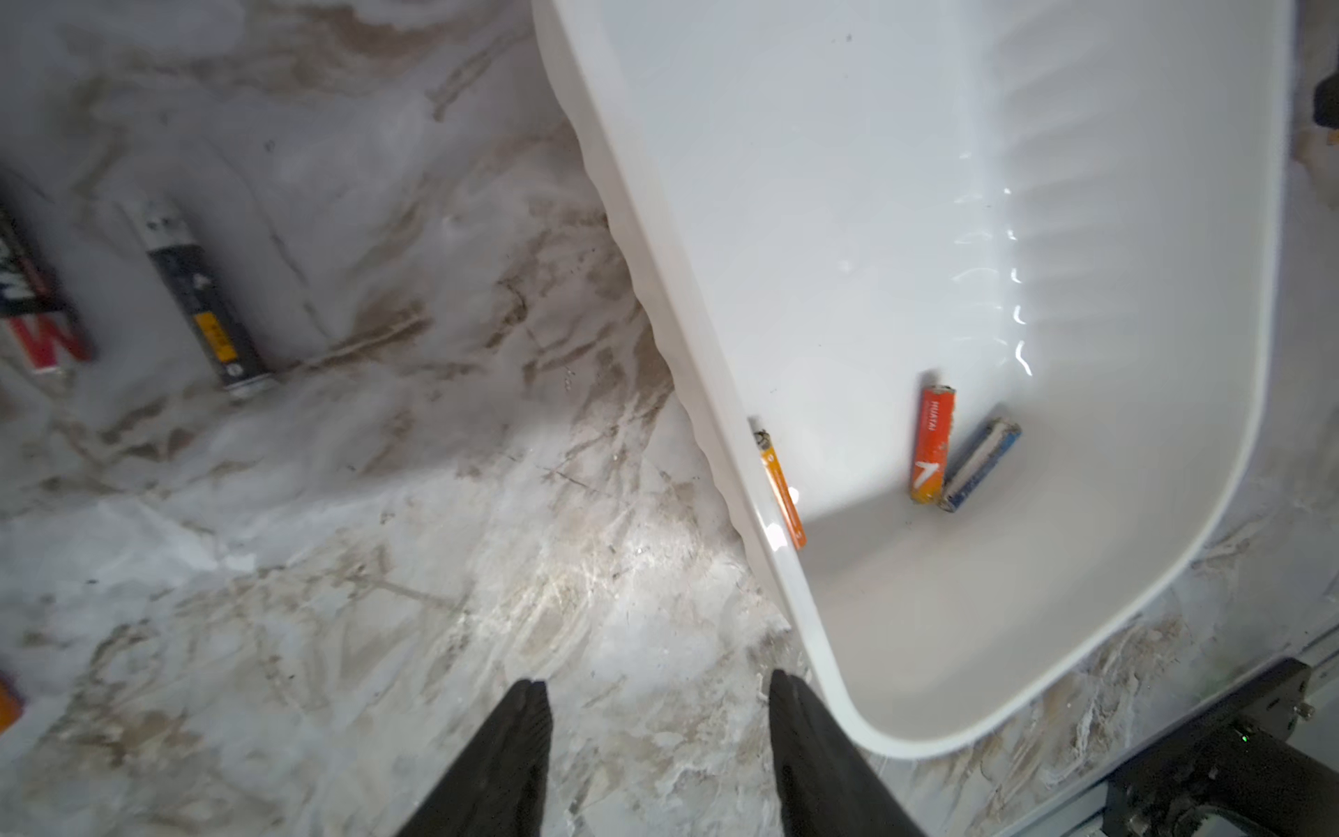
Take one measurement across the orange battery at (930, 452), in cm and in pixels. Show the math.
Actual span ≈ 4.5 cm
Edges: (924, 504), (939, 386)
Span in pixels = sqrt((939 - 924)^2 + (504 - 386)^2) = 119 px
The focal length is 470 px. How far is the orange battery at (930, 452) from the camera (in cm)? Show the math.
Depth = focal length * actual span / span in pixels = 470 * 4.5 / 119 = 17.8 cm
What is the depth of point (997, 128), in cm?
15.5
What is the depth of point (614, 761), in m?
0.18
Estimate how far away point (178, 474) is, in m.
0.12
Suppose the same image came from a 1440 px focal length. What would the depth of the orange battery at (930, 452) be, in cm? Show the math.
Depth = focal length * actual span / span in pixels = 1440 * 4.5 / 119 = 54.5 cm
